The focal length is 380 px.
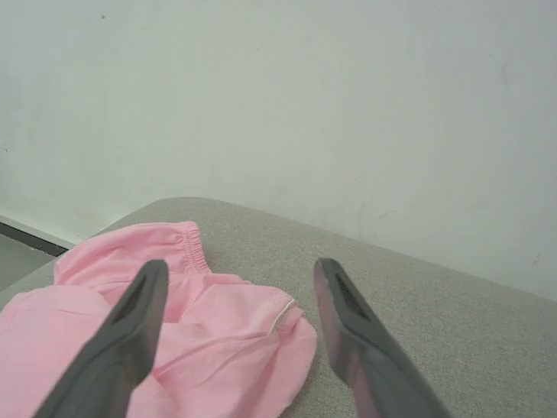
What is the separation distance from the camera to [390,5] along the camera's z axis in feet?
1.677

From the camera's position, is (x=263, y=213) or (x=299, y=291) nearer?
(x=299, y=291)

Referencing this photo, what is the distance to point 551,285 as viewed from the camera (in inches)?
23.27

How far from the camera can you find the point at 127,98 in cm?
70.0

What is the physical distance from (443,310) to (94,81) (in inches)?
27.70

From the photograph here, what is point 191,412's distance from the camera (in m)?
0.205

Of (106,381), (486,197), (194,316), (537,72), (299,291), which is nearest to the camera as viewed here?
(106,381)

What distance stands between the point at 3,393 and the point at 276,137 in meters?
0.514

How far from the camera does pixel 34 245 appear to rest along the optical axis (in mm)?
985

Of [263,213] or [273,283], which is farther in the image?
[263,213]

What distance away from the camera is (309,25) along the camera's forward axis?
553 millimetres

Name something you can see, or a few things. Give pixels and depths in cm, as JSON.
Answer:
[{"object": "shorts", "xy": [210, 356], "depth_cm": 22.0}]

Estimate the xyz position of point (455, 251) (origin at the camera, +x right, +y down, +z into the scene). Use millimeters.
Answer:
(284, 70, 619)

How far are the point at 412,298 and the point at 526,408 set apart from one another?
0.127 m

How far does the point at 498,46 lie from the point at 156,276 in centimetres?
55.5

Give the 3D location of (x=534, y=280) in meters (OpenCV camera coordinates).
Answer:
(0.396, 0.112, 0.596)

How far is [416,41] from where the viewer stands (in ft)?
1.706

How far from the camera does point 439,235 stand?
2.022 feet
